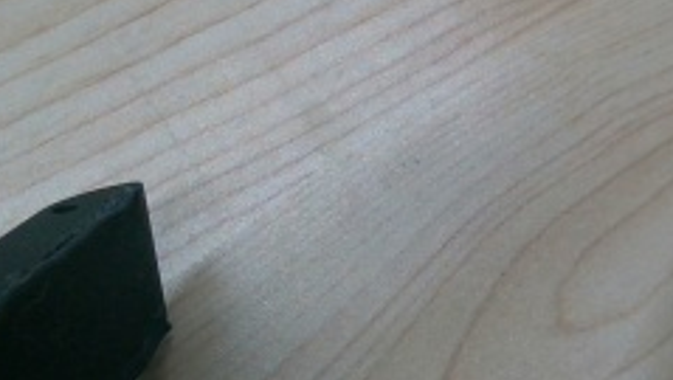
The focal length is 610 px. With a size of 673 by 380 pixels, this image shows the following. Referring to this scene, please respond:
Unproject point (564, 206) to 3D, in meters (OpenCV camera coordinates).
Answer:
(0.039, 0.003, 0.100)

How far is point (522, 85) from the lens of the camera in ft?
0.36

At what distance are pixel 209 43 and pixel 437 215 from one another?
0.182 ft

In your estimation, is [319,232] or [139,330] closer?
[139,330]

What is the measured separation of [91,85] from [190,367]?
0.06 m

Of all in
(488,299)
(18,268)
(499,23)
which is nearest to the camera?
(18,268)

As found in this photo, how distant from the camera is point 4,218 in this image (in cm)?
11.1

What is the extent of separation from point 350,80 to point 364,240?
1.26 inches

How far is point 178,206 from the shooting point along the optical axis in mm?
109

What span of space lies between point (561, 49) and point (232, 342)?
80 millimetres

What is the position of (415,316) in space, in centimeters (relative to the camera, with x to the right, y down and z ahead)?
(1.3, 2.0, 9.6)

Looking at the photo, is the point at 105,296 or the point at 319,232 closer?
the point at 105,296

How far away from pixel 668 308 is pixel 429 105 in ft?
0.18

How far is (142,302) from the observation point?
0.08 metres

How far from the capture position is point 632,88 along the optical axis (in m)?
0.11

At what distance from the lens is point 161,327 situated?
3.82 inches

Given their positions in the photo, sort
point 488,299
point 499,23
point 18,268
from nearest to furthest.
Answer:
point 18,268
point 488,299
point 499,23

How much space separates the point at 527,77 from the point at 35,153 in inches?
3.52

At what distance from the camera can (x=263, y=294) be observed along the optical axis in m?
0.10

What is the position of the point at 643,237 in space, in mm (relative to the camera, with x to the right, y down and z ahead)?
(51, 8, 96)

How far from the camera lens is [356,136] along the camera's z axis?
0.363 ft

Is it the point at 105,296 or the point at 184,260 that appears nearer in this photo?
the point at 105,296

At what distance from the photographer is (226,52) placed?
12.1 cm
